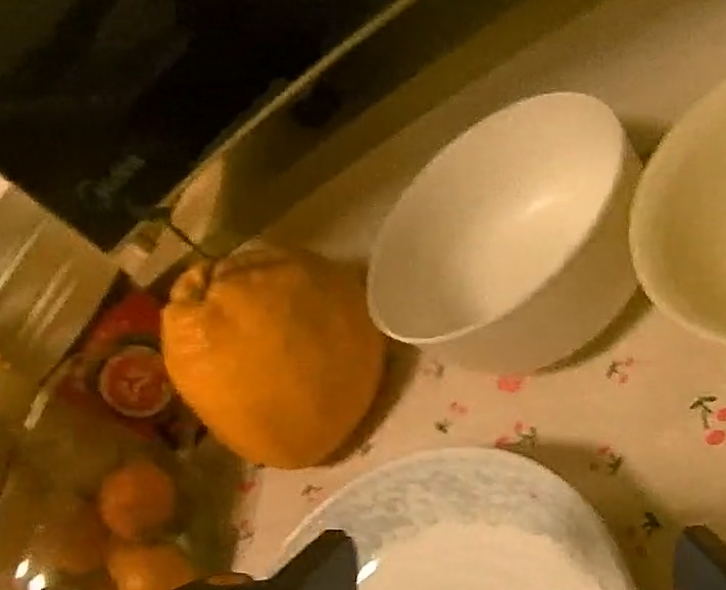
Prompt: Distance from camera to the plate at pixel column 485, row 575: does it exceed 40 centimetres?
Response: no

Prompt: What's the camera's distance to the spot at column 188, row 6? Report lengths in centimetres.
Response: 24

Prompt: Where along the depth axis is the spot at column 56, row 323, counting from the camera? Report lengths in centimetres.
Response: 35

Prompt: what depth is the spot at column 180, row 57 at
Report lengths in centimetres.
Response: 25

